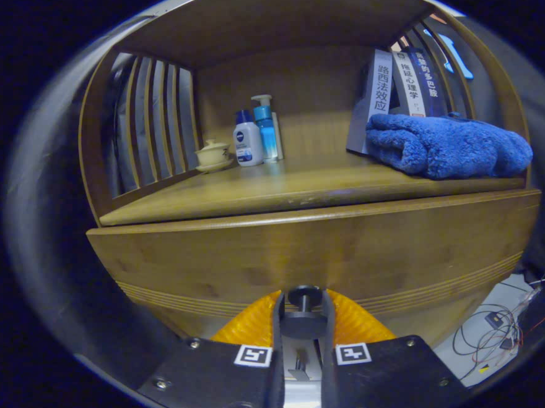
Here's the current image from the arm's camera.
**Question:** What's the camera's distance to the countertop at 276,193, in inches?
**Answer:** 5.7 inches

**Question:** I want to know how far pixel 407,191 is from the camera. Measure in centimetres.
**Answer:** 12.0 centimetres

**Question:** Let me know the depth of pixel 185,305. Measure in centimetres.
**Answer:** 16.8 centimetres

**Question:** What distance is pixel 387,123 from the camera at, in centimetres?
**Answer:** 17.3 centimetres

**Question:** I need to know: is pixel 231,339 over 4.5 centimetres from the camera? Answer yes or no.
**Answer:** yes

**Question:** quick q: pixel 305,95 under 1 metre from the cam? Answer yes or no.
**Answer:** yes

